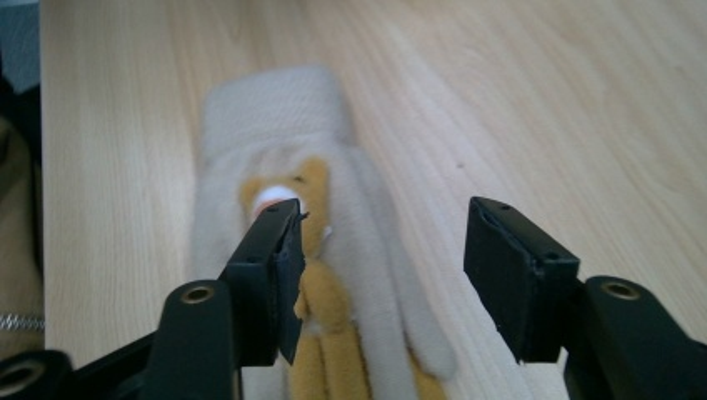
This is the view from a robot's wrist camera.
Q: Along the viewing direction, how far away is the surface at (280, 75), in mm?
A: approx. 189 millimeters
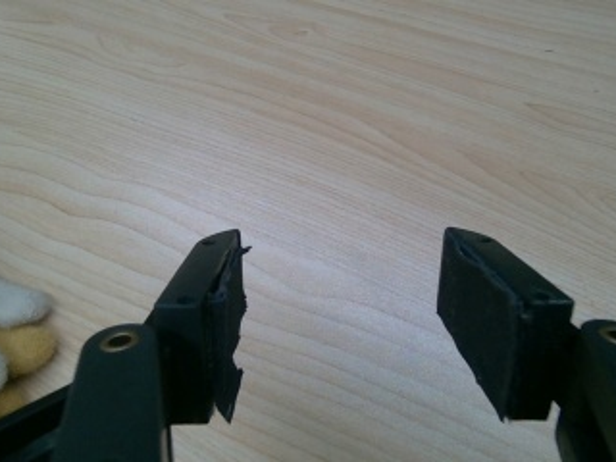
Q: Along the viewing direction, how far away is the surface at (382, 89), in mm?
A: approx. 261 millimeters
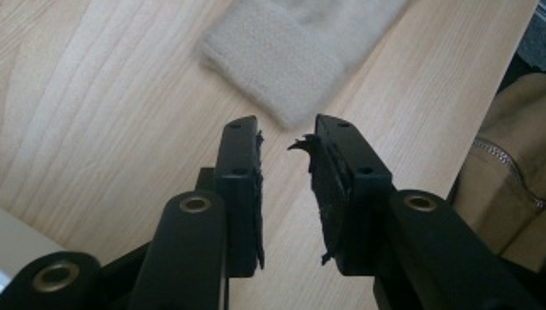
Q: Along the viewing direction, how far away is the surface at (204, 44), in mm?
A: approx. 204 millimeters
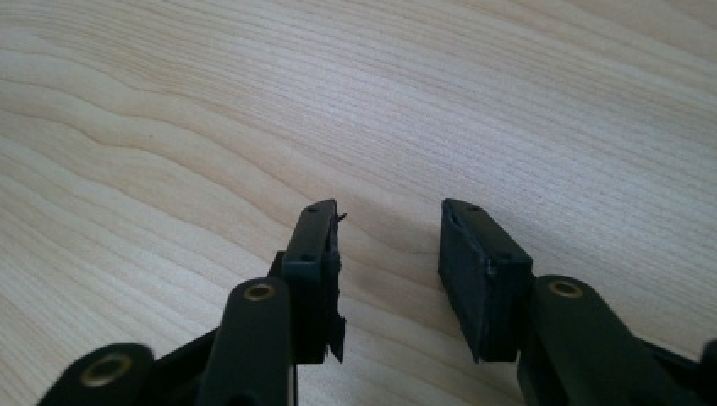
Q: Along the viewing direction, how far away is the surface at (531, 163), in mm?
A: approx. 115 millimeters
